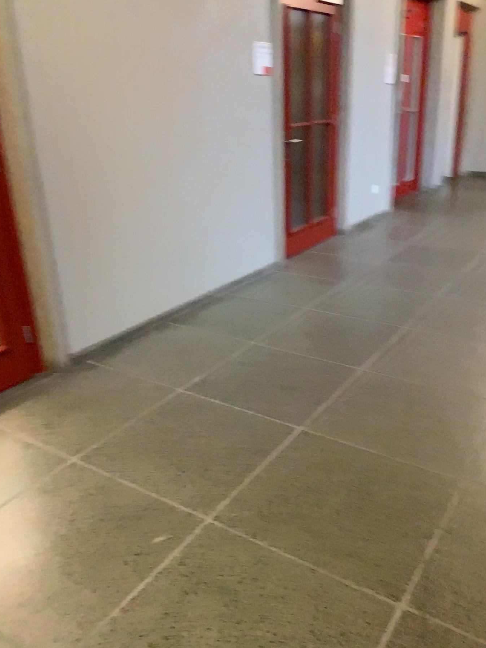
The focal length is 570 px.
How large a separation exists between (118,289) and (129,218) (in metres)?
0.43

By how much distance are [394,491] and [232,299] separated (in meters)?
2.26

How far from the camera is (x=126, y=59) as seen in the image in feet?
10.5

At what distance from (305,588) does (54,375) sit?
188 centimetres

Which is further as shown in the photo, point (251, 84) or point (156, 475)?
point (251, 84)

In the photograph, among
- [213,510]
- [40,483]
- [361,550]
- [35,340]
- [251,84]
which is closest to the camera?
[361,550]

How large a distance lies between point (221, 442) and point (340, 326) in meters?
1.42

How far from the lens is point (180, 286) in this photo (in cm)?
398

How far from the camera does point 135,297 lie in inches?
142

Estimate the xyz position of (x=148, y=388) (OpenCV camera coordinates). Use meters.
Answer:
(-0.48, 0.33, 2.89)

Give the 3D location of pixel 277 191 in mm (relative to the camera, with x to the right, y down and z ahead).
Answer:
(302, -1136, 4915)

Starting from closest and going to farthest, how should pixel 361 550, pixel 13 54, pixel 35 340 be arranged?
pixel 361 550, pixel 13 54, pixel 35 340

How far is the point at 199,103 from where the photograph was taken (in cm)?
385

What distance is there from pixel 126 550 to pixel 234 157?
3.17 m

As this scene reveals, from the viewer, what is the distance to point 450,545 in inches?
72.0

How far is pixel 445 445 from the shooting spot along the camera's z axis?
235 centimetres

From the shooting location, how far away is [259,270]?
474 cm

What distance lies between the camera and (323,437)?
243 cm

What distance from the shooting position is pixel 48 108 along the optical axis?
9.34 ft

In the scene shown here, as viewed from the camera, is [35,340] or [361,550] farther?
[35,340]

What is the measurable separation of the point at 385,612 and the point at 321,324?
2163mm

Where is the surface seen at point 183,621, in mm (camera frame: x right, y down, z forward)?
(-166, 832, 1611)

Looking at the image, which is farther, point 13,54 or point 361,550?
point 13,54
